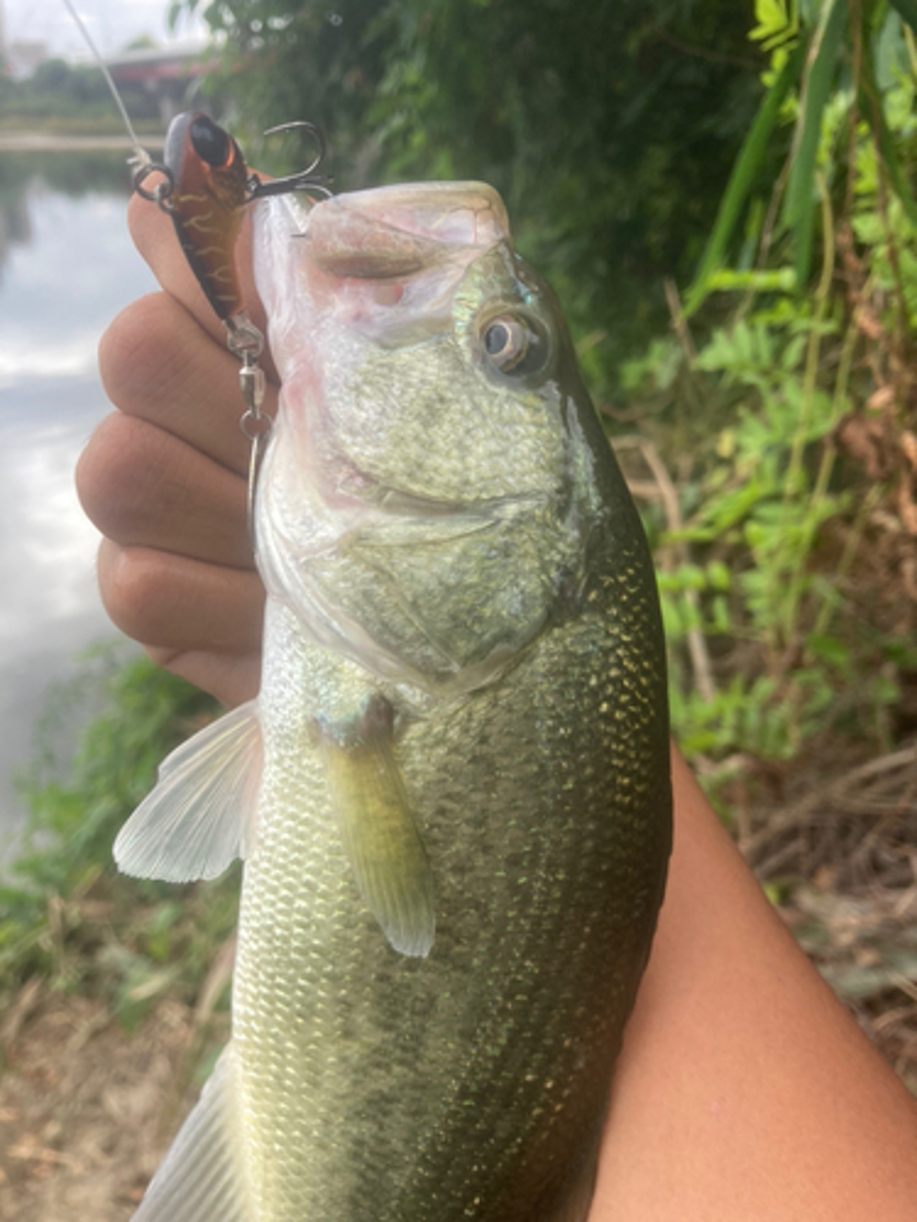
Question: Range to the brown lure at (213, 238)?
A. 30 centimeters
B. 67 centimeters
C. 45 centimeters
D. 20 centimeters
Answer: D. 20 centimeters

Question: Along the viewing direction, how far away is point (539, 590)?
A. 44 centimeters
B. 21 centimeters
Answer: B. 21 centimeters

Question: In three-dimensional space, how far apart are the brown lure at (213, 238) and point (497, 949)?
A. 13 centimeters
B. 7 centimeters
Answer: A. 13 centimeters

